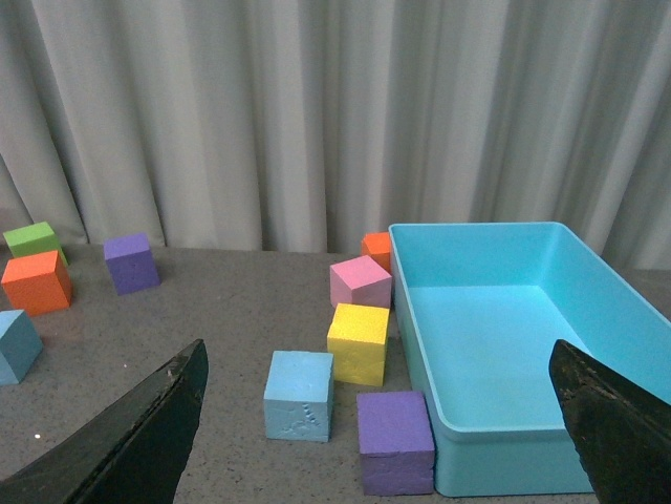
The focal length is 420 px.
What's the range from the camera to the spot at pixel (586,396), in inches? 3.4 in
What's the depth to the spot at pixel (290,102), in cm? 59.4 cm
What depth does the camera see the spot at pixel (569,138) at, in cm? 58.9 cm
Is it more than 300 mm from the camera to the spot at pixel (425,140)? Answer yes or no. yes
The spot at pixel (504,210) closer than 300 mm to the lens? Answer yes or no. no
